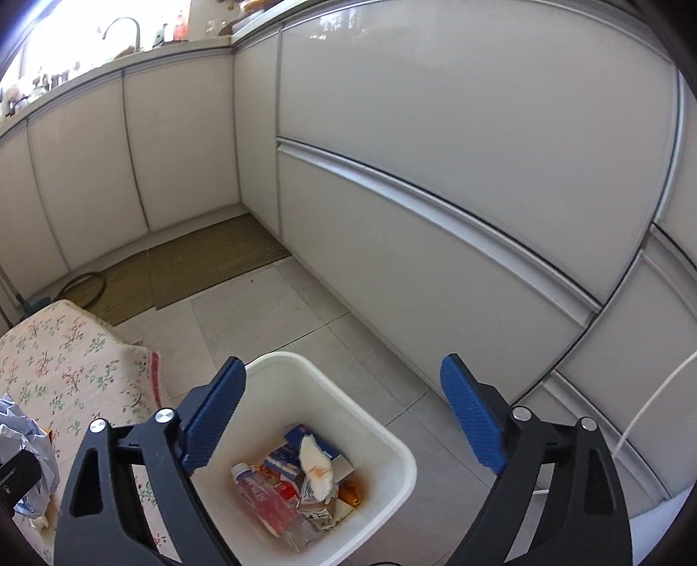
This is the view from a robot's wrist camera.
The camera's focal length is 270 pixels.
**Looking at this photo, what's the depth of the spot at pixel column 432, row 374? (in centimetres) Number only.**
46.8

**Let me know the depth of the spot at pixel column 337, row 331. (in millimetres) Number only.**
676

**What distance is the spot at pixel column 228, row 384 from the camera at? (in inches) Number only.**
3.6

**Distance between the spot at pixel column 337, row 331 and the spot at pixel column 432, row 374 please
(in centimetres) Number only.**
28.2

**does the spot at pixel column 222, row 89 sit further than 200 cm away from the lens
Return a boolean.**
False

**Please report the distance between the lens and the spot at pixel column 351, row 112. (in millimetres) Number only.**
376

